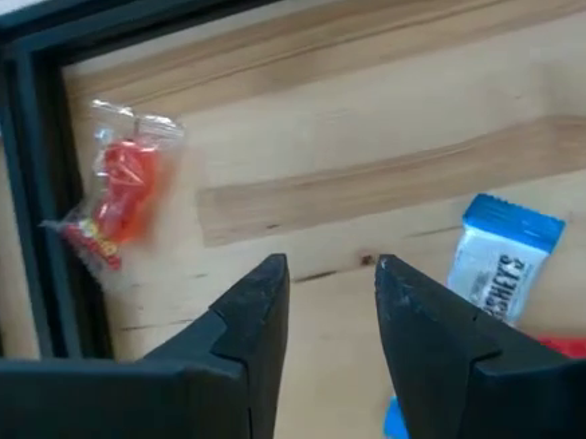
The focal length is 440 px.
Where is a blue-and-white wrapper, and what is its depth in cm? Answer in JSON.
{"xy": [506, 264], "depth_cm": 15.5}
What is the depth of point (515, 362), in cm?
5.9
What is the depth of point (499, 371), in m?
0.056
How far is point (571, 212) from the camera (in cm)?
16.0
